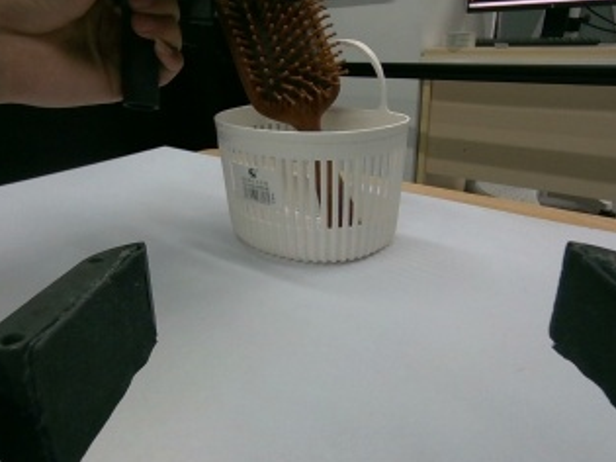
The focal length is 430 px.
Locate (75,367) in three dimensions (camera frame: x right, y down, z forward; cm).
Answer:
(-3.8, 2.2, 6.9)

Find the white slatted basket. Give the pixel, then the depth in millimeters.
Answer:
(309, 206), 303 millimeters

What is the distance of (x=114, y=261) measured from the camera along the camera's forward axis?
84 mm

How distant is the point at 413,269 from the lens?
315 mm

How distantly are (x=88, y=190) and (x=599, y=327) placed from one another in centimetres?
53.5

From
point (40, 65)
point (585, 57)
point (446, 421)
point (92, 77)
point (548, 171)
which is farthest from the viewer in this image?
point (548, 171)

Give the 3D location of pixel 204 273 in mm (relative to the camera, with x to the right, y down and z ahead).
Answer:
(-77, 31, 319)

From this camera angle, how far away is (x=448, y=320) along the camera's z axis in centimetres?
25.7

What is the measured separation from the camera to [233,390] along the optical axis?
210mm

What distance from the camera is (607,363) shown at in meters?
0.075

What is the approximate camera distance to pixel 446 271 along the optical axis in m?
0.312

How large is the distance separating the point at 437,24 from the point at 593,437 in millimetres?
1528

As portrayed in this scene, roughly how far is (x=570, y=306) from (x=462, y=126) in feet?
4.783

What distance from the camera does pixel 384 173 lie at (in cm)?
31.0

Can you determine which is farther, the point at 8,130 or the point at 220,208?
the point at 8,130

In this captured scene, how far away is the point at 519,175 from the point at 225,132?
129.5cm

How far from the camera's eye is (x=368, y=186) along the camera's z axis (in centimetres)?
30.7

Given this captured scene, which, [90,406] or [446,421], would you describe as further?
[446,421]
